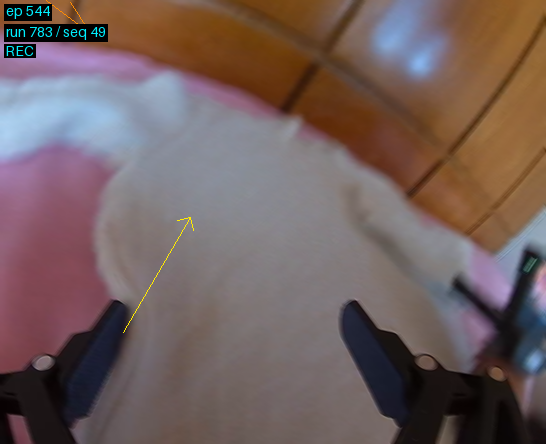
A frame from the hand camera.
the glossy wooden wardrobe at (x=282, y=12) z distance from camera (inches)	13.7
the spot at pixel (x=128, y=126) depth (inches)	8.7
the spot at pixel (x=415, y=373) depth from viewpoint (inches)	2.7
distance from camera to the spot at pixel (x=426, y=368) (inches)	2.7
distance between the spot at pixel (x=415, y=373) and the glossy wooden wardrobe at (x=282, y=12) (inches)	18.0
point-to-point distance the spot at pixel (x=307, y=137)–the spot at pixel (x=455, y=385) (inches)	16.3
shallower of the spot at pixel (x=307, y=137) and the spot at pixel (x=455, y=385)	spot at pixel (x=455, y=385)
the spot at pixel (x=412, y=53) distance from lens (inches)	16.0
